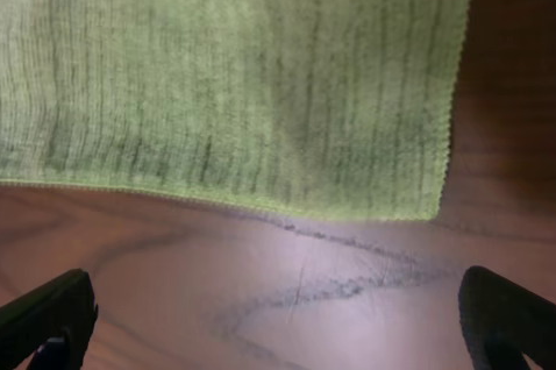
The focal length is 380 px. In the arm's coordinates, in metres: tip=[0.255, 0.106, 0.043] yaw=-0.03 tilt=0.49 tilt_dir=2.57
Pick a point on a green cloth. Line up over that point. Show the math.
Green cloth: at (219, 77)
Going straight down, the gripper lands at: (333, 224)
Offset right in the picture ≈ -0.050 m
Offset up in the picture ≈ 0.057 m
Picture right, in the arm's axes = (cos(yaw), sin(yaw)) = (cos(-0.03), sin(-0.03)) = (1.000, -0.030)
Picture up, in the arm's axes = (-sin(yaw), cos(yaw)) = (0.030, 1.000)
Move = offset right · picture right + offset up · picture up = -0.050 · (1.000, -0.030) + 0.057 · (0.030, 1.000) = (-0.048, 0.059) m
New position = tip + move = (0.255, 0.106) + (-0.048, 0.059) = (0.207, 0.165) m
Distance to move = √((-0.048)² + 0.059²) = 0.076 m
Lined up before moving (within 0.02 m)? 0.076 ≥ 0.02, so no
